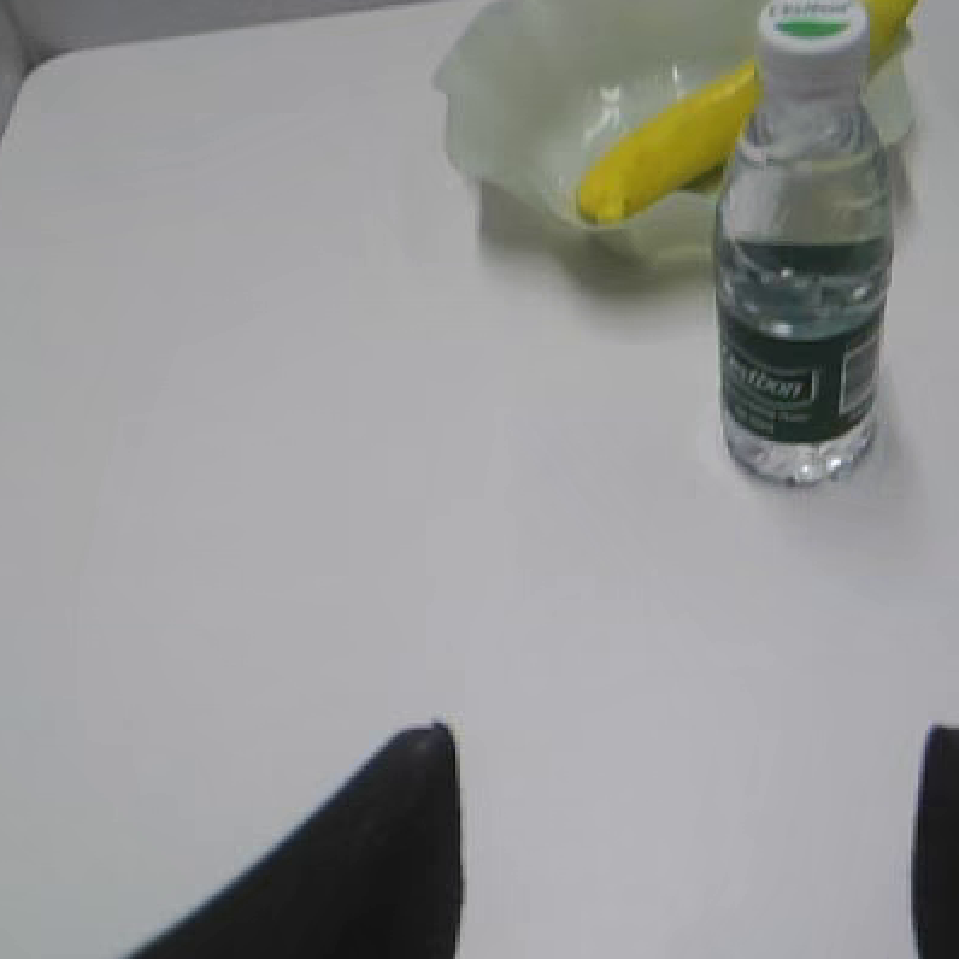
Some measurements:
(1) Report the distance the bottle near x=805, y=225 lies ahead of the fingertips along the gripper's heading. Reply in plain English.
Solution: Measured along the approach axis, the fingertips are short of the bottle near x=805, y=225 by 0.258 meters.
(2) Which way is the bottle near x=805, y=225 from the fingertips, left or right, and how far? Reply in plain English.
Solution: The horizontal offset in the image from the tool tip to the bottle near x=805, y=225 is 0.040 meters right.
